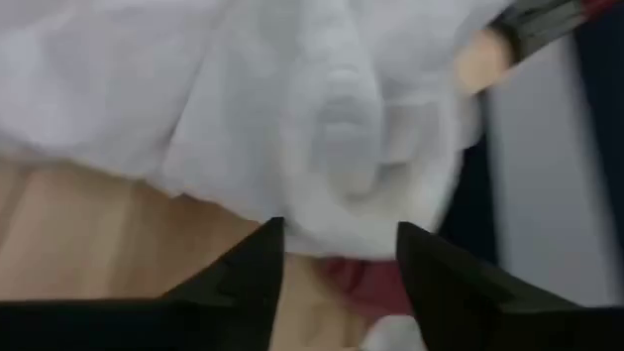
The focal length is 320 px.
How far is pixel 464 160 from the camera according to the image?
31.2 centimetres

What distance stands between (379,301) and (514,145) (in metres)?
0.171

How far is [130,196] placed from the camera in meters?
0.189

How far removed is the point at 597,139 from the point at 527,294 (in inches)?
8.54

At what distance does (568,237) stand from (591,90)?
10.6 cm

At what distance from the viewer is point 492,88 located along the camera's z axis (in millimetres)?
307

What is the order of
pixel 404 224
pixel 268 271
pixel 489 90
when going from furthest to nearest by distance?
pixel 489 90 → pixel 404 224 → pixel 268 271

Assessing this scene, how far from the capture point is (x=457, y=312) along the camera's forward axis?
0.071 metres

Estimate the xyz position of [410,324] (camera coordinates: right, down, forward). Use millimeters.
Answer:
(77, 116, 247)

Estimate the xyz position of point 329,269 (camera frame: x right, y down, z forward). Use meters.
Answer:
(0.014, 0.073, 0.249)

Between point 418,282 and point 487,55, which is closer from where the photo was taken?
point 418,282

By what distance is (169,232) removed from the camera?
0.196m

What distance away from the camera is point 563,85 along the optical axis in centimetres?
24.5

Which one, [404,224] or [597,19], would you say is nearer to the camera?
[404,224]

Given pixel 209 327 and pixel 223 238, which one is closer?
pixel 209 327

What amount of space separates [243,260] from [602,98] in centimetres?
26.7

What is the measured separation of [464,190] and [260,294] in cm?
27.3

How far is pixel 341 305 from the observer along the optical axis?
9.84 inches

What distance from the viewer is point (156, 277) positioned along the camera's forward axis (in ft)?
0.607

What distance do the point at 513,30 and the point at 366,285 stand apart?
1.969 feet

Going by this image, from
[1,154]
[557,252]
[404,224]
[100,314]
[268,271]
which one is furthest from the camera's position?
[557,252]

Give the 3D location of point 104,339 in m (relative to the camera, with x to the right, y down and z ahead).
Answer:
(-0.023, 0.018, 0.035)

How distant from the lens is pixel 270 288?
0.083 m
